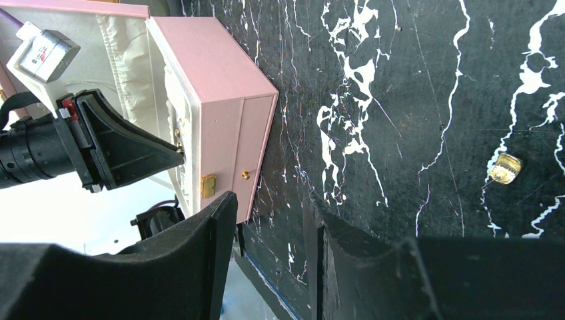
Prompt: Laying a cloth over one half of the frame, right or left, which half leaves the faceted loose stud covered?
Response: right

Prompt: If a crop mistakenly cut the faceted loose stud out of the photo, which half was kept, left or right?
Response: left

